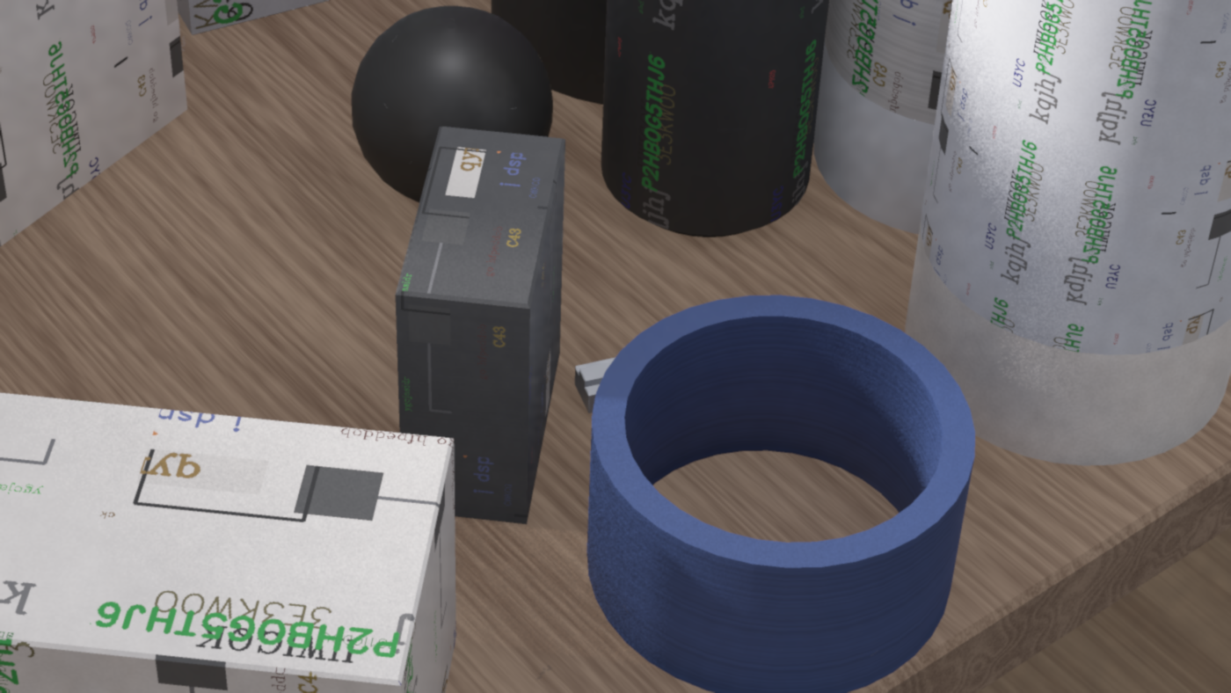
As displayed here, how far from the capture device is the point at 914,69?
72.6 centimetres

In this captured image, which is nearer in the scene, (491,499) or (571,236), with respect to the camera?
(491,499)

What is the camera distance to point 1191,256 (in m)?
0.652

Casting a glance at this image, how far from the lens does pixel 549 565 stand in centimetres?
66.8

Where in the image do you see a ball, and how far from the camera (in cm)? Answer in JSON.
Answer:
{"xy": [444, 89], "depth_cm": 72.5}

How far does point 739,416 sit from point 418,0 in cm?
21.5

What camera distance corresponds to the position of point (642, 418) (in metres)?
0.664

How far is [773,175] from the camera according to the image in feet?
2.438

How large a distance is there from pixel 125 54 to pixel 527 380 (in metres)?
0.187

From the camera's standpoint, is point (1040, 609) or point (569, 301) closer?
point (1040, 609)

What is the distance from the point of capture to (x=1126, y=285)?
65.5 cm

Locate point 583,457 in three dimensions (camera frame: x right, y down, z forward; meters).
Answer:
(-0.008, 0.029, 0.695)

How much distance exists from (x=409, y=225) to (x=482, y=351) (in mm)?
130

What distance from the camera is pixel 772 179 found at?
0.744 metres

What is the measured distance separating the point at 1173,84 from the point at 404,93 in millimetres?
218

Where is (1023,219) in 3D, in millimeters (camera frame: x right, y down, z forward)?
(99, -31, 652)

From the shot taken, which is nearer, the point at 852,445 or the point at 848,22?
the point at 852,445

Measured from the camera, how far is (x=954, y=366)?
699 millimetres
